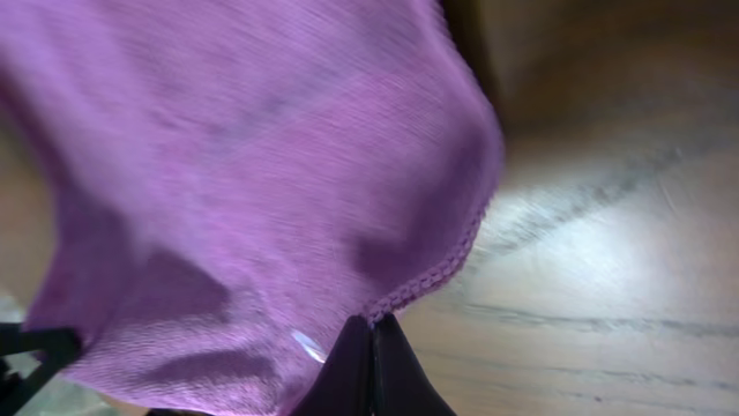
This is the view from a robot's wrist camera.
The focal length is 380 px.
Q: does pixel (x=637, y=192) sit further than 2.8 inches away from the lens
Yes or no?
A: yes
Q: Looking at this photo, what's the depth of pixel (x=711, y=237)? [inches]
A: approximately 3.4 inches
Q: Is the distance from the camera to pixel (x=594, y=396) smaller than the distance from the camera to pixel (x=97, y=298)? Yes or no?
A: yes
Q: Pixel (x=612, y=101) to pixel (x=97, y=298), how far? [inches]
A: approximately 10.7 inches
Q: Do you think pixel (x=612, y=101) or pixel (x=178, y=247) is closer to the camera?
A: pixel (x=612, y=101)
